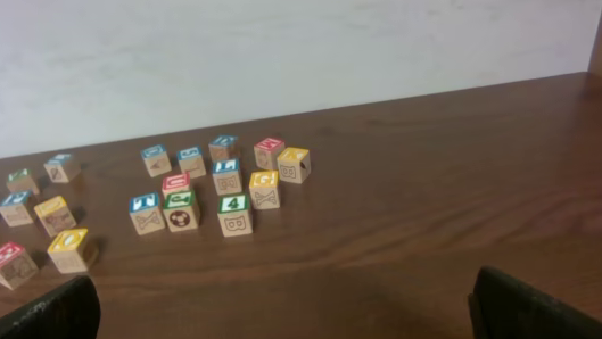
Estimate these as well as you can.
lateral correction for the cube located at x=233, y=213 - Left
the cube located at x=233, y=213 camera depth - 36 cm
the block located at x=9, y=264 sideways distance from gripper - Left by 25 cm
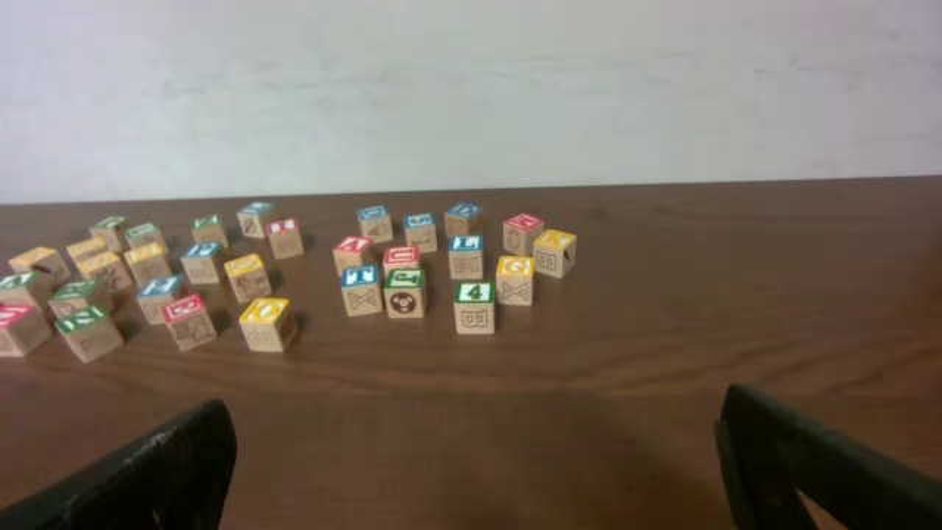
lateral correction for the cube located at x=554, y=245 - Right
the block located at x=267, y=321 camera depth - 36 cm
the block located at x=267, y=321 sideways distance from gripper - Left by 15 cm
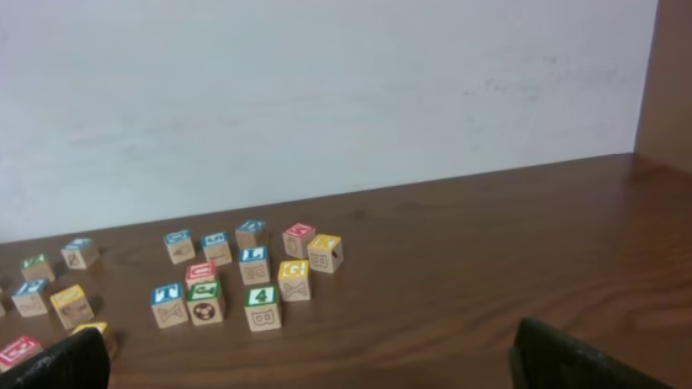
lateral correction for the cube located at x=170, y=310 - Left
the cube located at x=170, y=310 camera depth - 40 cm
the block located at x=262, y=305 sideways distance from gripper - Left by 4 cm
